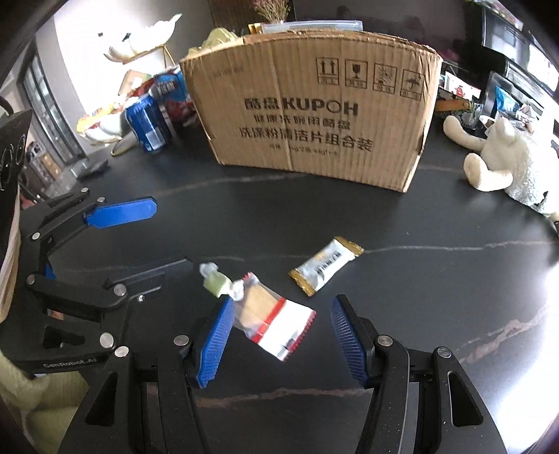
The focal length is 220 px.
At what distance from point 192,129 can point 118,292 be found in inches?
15.02

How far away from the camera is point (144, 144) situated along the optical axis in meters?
0.31

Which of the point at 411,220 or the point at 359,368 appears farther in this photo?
the point at 411,220

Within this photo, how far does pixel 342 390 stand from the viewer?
119mm

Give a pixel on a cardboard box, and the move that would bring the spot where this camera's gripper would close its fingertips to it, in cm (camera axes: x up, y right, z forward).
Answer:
[314, 111], offset (14.6, 2.6, 3.0)

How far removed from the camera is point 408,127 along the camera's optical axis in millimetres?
136

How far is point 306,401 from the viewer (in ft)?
0.39

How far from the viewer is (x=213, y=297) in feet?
0.56

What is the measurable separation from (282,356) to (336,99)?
20.0cm

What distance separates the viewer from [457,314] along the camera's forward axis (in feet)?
0.42

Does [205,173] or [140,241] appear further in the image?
[205,173]

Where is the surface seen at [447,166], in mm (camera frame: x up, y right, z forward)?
(103, 229, 223)

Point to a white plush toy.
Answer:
(506,157)

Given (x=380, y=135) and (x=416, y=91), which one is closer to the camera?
(x=416, y=91)

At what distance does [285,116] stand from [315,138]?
1.36 inches

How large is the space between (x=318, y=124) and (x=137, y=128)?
321mm

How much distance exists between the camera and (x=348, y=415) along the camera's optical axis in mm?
108

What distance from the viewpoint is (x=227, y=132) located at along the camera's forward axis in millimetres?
210

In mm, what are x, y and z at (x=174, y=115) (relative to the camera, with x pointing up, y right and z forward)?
(241, -210, 326)

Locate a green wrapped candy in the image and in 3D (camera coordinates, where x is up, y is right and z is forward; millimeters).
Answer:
(217, 281), at (-33, -53, 164)

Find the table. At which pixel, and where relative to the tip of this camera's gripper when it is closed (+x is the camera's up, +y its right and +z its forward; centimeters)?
(436, 279), offset (0.2, 13.2, 2.1)
